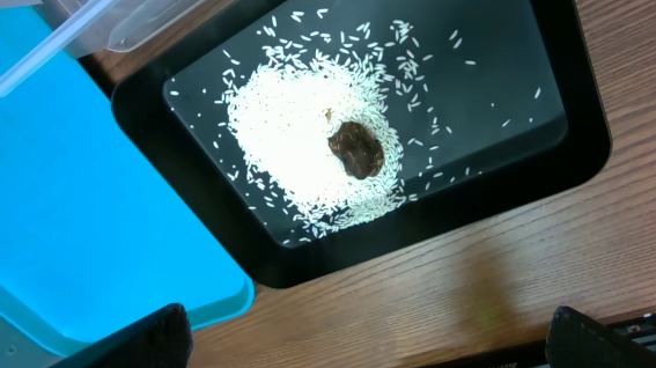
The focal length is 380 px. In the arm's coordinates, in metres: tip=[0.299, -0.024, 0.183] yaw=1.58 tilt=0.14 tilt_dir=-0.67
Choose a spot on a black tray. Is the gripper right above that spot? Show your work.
Black tray: pixel (538, 156)
Spot straight below the gripper: (392, 100)
Offset right in the image ≈ 0.104 m
Offset up in the image ≈ -0.036 m
Image right, in the arm's axes = (cos(yaw), sin(yaw)) = (cos(1.58), sin(1.58)) = (-0.009, 1.000)
Image up, in the arm's axes = (-sin(yaw), cos(yaw)) = (-1.000, -0.009)
Move = offset right × image right + offset up × image up = 0.104 × (-0.009, 1.000) + (-0.036) × (-1.000, -0.009) = (0.035, 0.104) m
New position = tip + move = (0.299, -0.024) + (0.035, 0.104) = (0.334, 0.080) m
Distance to move = √(0.035² + 0.104²) = 0.110 m
Lined up (within 0.02 m)? 0.110 ≥ 0.02, so no
